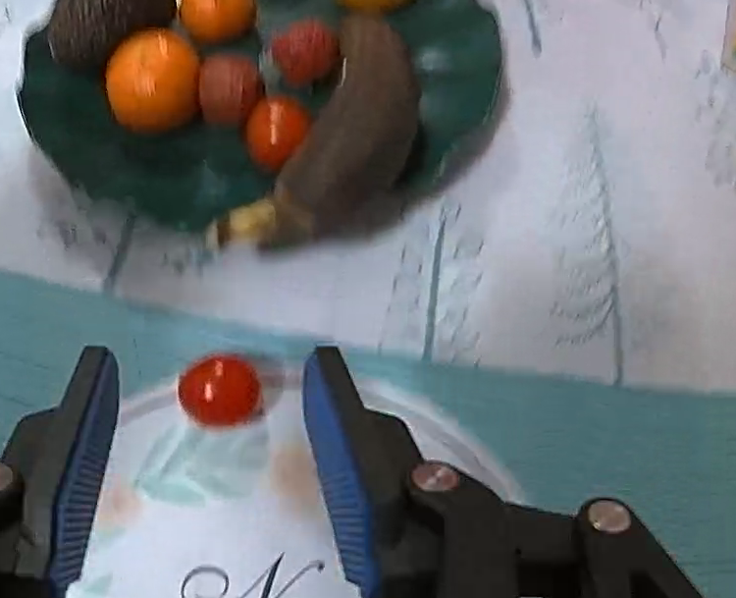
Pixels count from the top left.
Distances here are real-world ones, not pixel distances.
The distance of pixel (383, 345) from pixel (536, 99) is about 6.1 in.
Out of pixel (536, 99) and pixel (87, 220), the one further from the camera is pixel (536, 99).
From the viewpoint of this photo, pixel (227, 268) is 9.2 in away.
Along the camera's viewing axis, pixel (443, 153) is 9.3 in out.
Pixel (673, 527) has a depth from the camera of 7.9 in.
